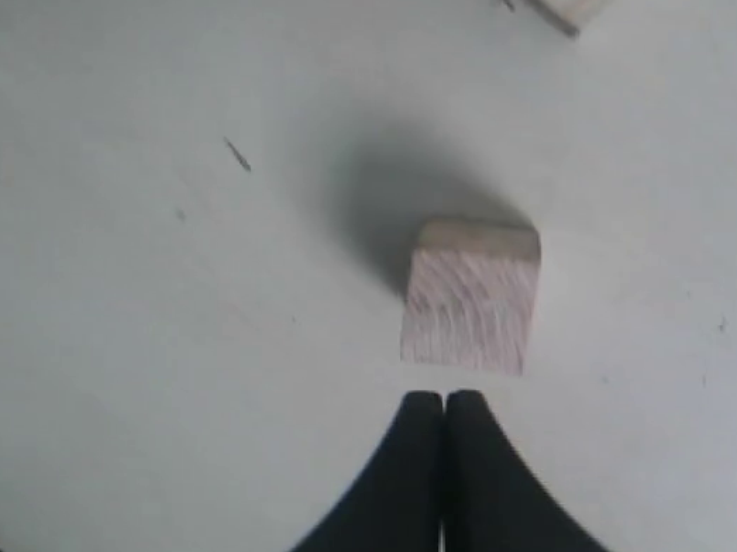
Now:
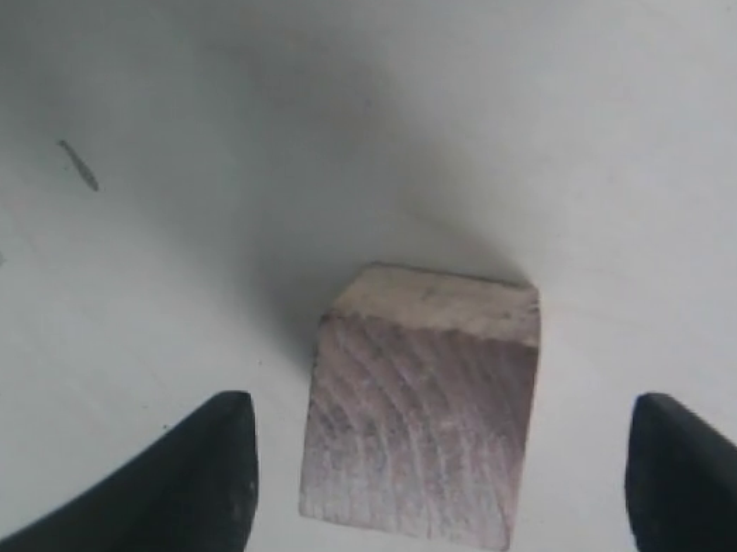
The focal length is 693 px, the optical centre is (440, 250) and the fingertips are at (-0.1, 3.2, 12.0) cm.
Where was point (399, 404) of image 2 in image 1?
[459, 295]
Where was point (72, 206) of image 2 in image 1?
[235, 183]
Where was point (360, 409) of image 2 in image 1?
[436, 297]
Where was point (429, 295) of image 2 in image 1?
[473, 234]
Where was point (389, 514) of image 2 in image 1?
[453, 356]
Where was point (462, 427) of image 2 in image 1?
[495, 307]
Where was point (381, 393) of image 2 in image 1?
[448, 289]
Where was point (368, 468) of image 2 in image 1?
[441, 331]
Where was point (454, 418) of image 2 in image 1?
[491, 302]
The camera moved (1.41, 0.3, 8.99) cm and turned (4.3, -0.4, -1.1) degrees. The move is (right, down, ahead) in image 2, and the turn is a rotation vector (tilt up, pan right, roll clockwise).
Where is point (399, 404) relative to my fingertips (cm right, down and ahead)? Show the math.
Same point in image 1: (459, 295)
Lens distortion: small
With the camera's turn undone = (459, 295) rotated by (-4.3, 0.4, 1.1) degrees = (463, 348)
Shift in x = 463 - 399 = 64 px
Pixels from centre = 463 - 440 = 23 px
Depth = (focal length * move right - pixels from centre * move ahead) / shift = (693 * 1.41 - 23 * 8.99) / 64 = (977.13 - 206.77) / 64 = 770.36 / 64 = 12.0 cm
Right of the camera = (x - centre x) * depth / focal length = (399 - 440) * 12.0 / 693 = -0.7 cm
Down from the camera = (y - centre y) * depth / focal length = (404 - 250) * 12.0 / 693 = 2.7 cm
From the fingertips = (right, down, depth) - fingertips = (-0.7, 2.7, 12.0) - (-0.1, 3.2, 12.0) = (-0.6, -0.5, 0.0) cm
Between the fingers? yes
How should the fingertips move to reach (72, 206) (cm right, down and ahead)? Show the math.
Same point in image 1: (235, 183)
Lens distortion: small
With the camera's turn undone = (235, 183) rotated by (-4.3, 0.4, 1.1) degrees = (242, 231)
Shift in x = 242 - 72 = 170 px
Pixels from centre = 242 - 440 = -198 px
Depth = (focal length * move right - pixels from centre * move ahead) / shift = (693 * 1.41 - (-198) * 8.99) / 170 = (977.13 - (-1780.02)) / 170 = 2757.15 / 170 = 16.2 cm
Right of the camera = (x - centre x) * depth / focal length = (72 - 440) * 16.2 / 693 = -8.6 cm
Down from the camera = (y - centre y) * depth / focal length = (206 - 250) * 16.2 / 693 = -1.0 cm
From the fingertips = (right, down, depth) - fingertips = (-8.6, -1.0, 16.2) - (-0.1, 3.2, 12.0) = (-8.5, -4.2, 4.2) cm
Between the fingers? no
